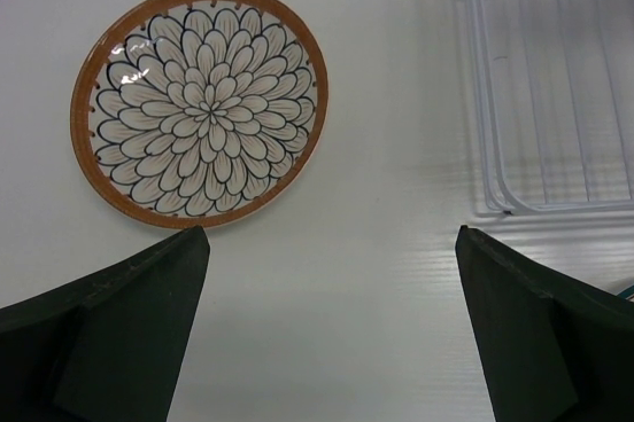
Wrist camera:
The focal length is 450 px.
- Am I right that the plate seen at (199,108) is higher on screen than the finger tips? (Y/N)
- Y
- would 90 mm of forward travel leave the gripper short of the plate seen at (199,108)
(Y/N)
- Y
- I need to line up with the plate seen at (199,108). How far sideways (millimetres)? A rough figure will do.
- 117 mm left
